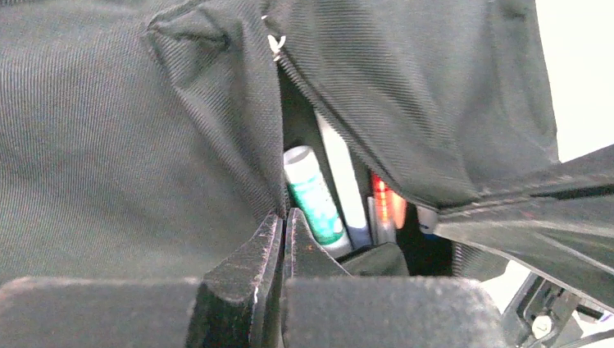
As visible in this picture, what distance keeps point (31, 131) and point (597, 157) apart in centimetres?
20.8

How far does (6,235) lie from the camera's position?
0.474ft

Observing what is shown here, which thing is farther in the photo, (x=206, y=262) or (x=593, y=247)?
(x=206, y=262)

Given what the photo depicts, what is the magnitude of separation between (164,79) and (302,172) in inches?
2.91

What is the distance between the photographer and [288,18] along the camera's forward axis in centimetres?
14.2

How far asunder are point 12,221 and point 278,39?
133 mm

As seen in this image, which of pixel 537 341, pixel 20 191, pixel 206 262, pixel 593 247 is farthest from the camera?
pixel 537 341

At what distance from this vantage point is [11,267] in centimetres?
14.9

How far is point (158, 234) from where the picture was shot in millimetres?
173

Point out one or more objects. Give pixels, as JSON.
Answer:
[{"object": "green-and-white tube", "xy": [313, 202]}, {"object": "white pen", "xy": [346, 180]}]

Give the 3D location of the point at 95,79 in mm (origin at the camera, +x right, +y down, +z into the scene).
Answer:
(-87, -39, 144)

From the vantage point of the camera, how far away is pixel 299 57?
14.1 centimetres

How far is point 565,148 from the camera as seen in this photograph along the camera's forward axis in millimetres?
420

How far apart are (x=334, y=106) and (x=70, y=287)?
118 millimetres

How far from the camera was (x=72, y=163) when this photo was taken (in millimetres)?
149

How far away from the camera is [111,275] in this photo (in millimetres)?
169

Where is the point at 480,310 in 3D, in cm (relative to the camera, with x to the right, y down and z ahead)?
(1.6, 1.2, 3.2)

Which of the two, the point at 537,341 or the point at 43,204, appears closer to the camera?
the point at 43,204
